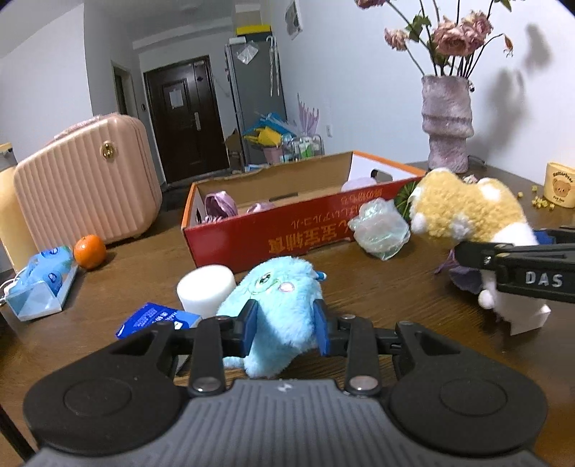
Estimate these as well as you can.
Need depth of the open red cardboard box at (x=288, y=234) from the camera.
Somewhere near 30.9 cm.
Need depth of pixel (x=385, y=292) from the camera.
Somewhere near 24.8 cm.
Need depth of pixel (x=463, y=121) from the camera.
Somewhere near 47.9 cm.
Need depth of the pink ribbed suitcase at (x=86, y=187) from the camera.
Somewhere near 38.3 cm.
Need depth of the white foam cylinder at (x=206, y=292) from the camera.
Somewhere near 23.9 cm.
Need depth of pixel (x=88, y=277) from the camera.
Somewhere near 35.9 cm.
